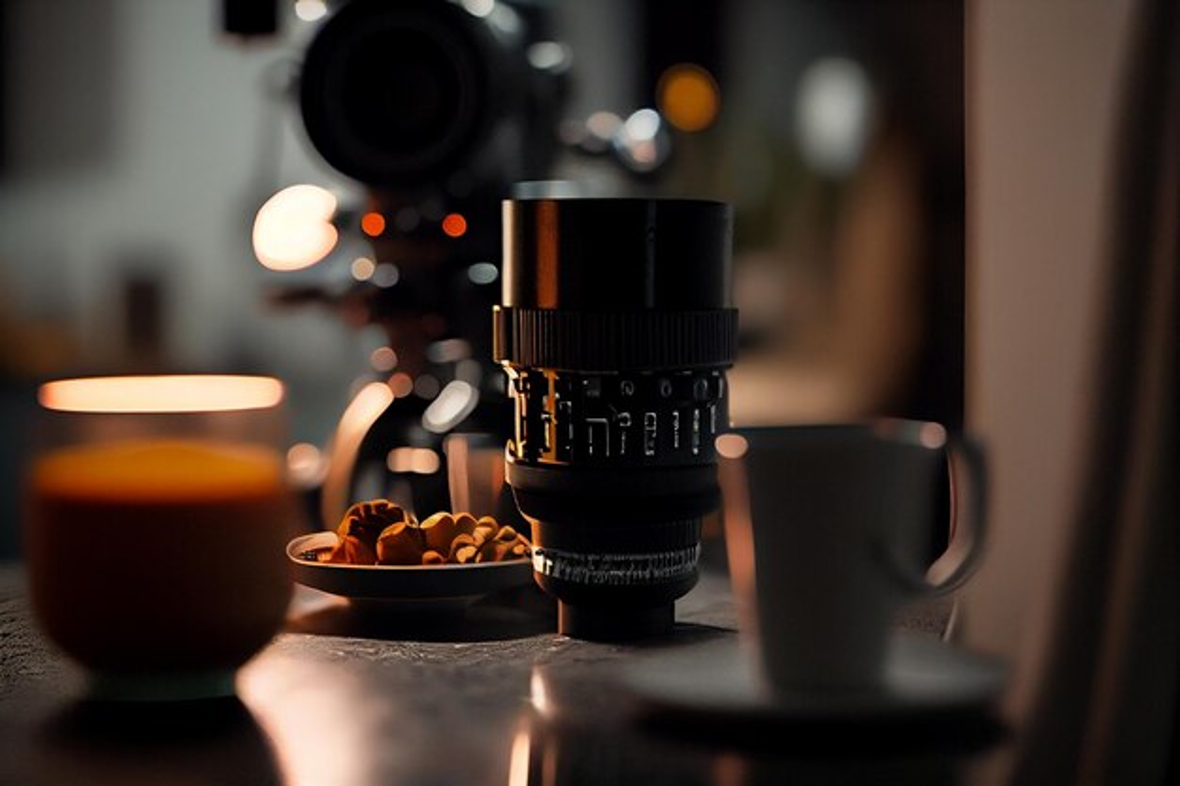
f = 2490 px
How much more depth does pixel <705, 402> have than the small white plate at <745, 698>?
about 13.3 cm
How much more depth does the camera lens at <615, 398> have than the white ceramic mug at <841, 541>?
about 11.9 cm
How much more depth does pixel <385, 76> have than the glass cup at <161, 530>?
about 31.9 cm
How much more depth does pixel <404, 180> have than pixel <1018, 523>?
about 18.0 cm
